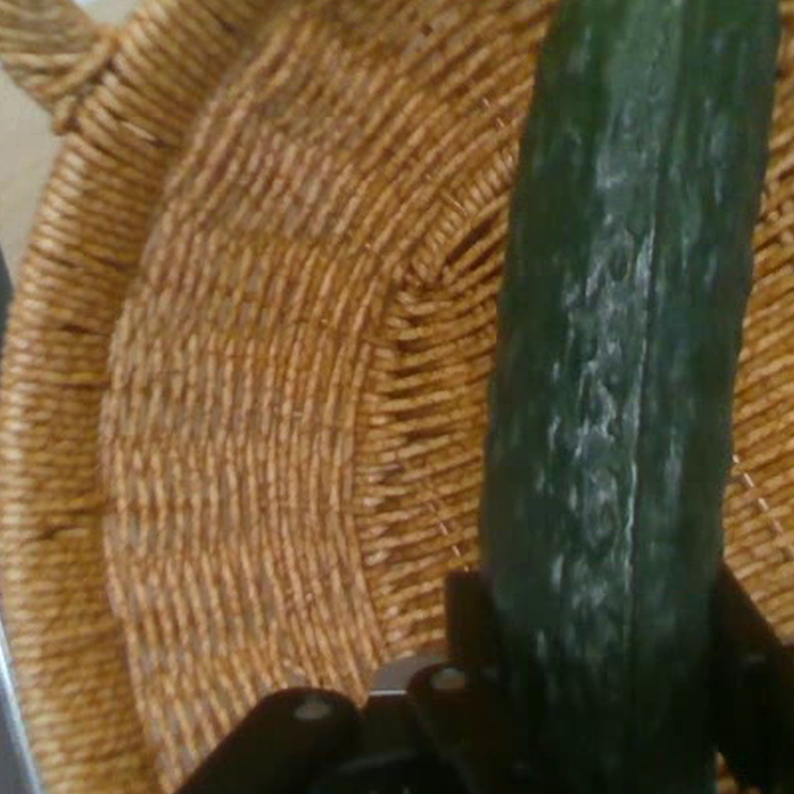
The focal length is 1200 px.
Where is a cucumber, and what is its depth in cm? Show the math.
Location: (636, 197)
Opposite edges: (495, 373), (731, 393)
Apparent span = sqrt((731 - 495)^2 + (393 - 373)^2) = 237 px
Physical span: about 3.1 cm
Depth = focal length * physical span / apparent span = 1200 * 3.1 / 237 = 15.7 cm
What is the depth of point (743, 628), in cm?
15.1
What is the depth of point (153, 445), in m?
0.247
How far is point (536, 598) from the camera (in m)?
0.156
